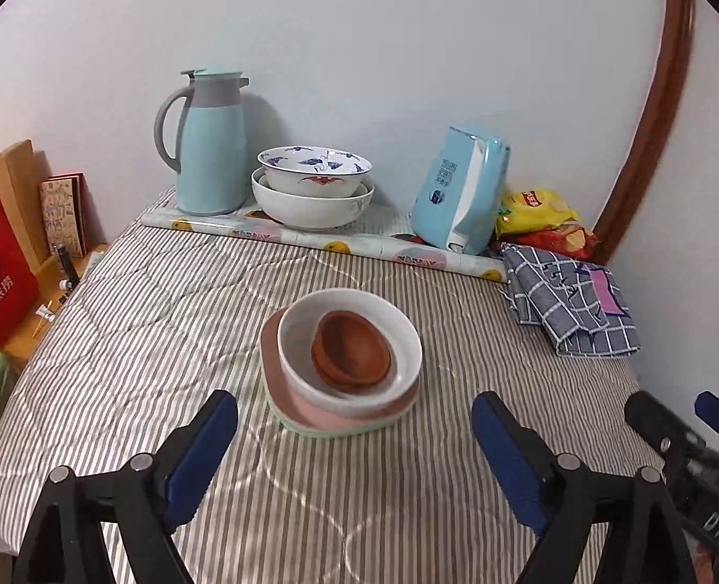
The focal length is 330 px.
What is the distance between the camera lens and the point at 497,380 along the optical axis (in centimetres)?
35.3

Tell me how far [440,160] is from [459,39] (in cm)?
24.4

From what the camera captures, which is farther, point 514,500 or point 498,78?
point 498,78

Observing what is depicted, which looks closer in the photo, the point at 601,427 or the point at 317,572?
the point at 317,572

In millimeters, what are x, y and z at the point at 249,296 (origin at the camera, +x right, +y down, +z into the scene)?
(-134, 5, 381)

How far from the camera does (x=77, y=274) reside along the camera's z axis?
547 mm

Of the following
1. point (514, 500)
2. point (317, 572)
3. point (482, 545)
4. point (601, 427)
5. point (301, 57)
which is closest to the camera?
point (514, 500)

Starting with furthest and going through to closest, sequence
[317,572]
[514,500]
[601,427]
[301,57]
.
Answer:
[301,57], [601,427], [317,572], [514,500]

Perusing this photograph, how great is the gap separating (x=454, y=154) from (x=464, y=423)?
37.8 cm

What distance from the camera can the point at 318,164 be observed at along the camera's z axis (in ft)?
1.812

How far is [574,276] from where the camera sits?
1.513 feet

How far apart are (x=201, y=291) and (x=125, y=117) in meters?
0.476

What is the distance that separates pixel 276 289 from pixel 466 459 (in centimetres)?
29.3

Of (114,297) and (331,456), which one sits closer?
(331,456)

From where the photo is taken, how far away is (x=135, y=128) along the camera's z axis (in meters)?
0.493

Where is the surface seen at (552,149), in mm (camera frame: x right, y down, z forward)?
(398, -300, 541)

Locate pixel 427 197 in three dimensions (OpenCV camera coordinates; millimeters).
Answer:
(109, -153, 503)

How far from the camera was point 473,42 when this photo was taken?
42.3cm

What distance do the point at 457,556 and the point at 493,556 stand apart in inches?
1.51

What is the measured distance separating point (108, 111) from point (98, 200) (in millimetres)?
232

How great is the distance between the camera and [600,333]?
0.432 metres

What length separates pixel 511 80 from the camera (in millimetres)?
462

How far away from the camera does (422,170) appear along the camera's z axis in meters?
0.590
